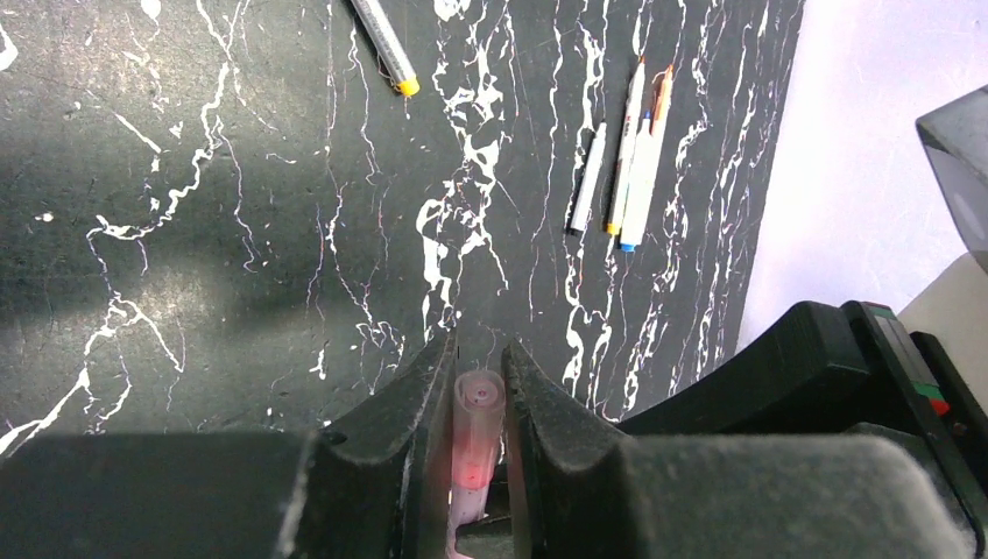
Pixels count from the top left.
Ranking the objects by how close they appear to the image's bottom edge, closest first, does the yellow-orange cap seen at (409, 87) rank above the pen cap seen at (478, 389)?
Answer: no
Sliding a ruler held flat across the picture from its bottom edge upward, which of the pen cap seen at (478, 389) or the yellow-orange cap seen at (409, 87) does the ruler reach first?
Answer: the pen cap
